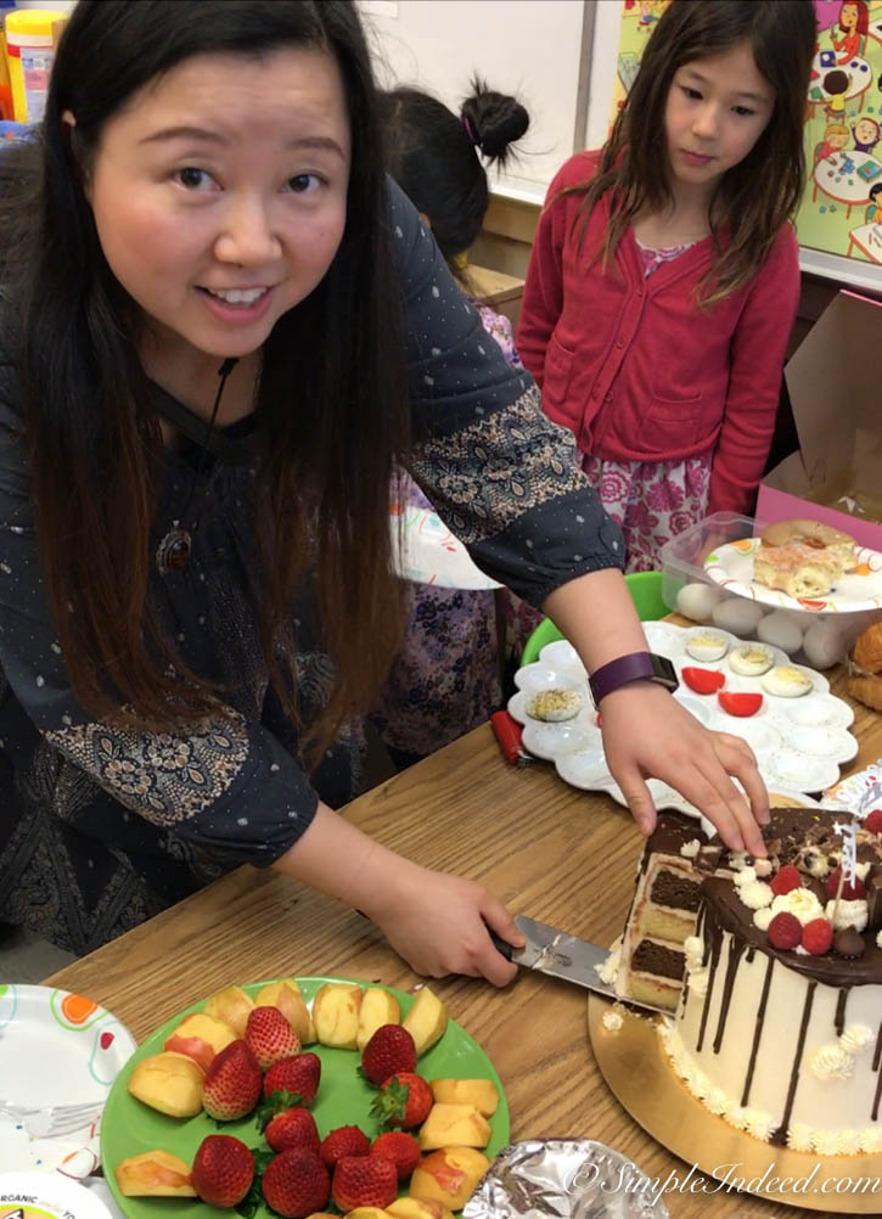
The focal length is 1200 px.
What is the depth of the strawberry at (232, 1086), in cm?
88.8
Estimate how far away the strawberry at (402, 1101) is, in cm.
88.5
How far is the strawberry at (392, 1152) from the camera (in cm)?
85.1
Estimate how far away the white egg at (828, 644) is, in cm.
157.1
